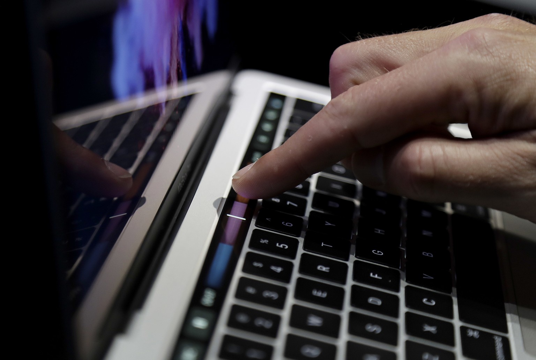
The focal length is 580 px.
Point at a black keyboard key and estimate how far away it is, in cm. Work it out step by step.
Location: (477, 274)
Opposite edges: (466, 216), (488, 328)
Span in the image = √((488 - 466)² + (328 - 216)²) = 114 px
Physical span ≈ 4.2 cm
Distance from the camera = focal length · physical span / span in the image = 580 · 4.2 / 114 = 21.4 cm
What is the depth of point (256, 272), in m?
0.19
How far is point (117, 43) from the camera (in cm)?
17.2
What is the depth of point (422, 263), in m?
0.21
